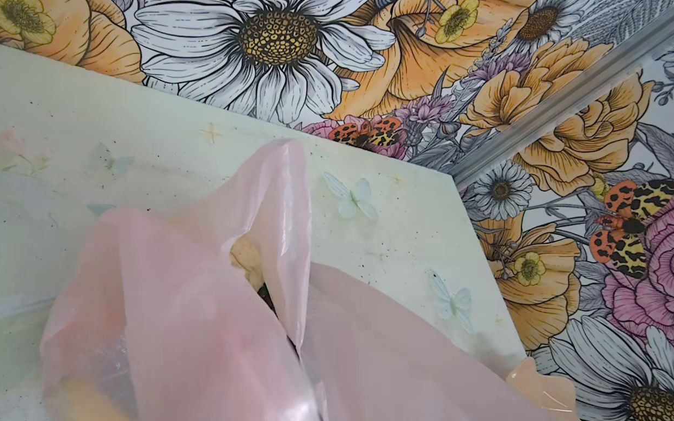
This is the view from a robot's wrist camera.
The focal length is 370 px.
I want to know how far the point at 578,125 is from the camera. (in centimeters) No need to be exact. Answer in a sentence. The point at 578,125 has a depth from the camera of 78 cm.
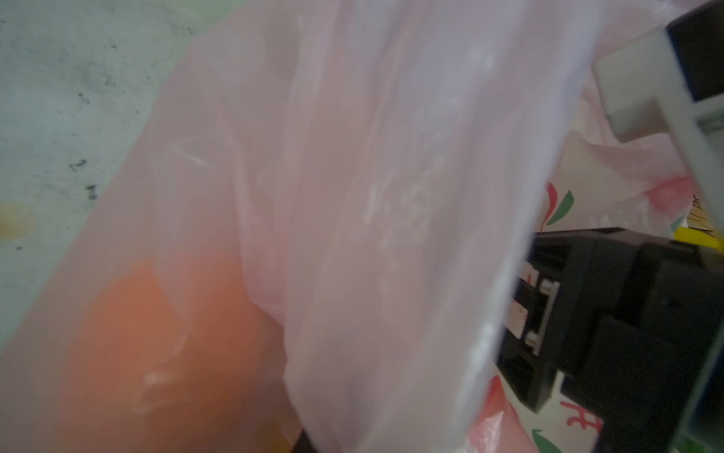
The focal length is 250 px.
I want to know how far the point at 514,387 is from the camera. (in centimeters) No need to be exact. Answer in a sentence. The point at 514,387 has a depth from the camera of 11 cm.
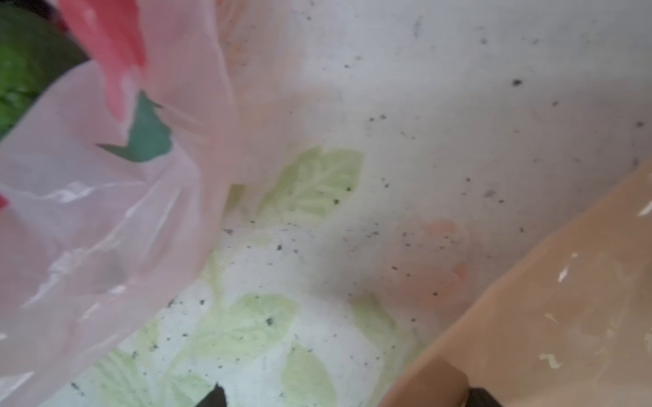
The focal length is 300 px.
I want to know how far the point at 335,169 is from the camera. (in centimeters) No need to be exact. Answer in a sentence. The point at 335,169 has a depth from the camera of 13 cm.
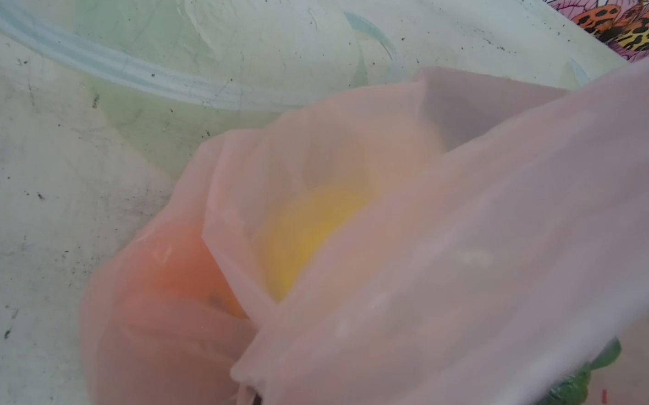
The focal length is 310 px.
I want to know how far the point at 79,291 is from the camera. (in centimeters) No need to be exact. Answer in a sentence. The point at 79,291 has a depth from the camera of 13 cm.
